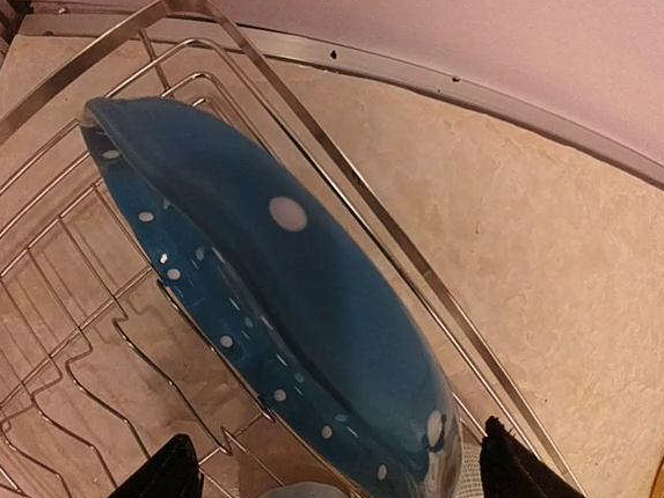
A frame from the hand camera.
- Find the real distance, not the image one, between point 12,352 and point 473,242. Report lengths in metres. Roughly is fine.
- approx. 0.35 metres
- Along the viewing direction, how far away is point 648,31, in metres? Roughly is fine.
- approx. 0.18 metres
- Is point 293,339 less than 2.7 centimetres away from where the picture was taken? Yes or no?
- no
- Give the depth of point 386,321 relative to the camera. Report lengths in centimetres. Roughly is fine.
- approx. 7 centimetres
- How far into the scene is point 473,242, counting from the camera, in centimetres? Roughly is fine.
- approx. 29 centimetres
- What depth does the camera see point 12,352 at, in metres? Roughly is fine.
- approx. 0.22 metres
